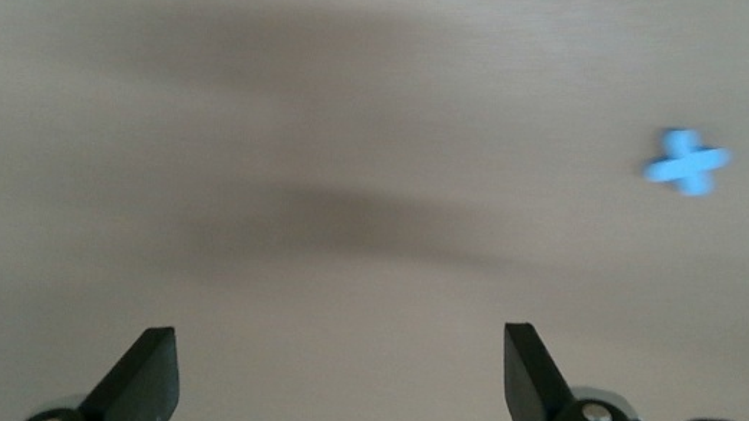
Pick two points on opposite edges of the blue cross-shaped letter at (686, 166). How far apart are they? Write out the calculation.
Real size ~ 2.2 cm
Edges: (676, 186), (700, 142)
Size in pixels = sqrt((700 - 676)**2 + (186 - 142)**2) = 50 px
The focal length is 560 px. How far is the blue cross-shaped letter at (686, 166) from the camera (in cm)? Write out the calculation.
Distance = focal length * real size / size in pixels = 560 * 2.2 / 50 = 24.6 cm
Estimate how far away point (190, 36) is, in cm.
23.7
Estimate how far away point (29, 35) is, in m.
0.238
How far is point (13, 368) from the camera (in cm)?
26.7
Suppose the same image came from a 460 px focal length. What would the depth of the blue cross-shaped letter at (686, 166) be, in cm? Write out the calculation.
Distance = focal length * real size / size in pixels = 460 * 2.2 / 50 = 20.2 cm
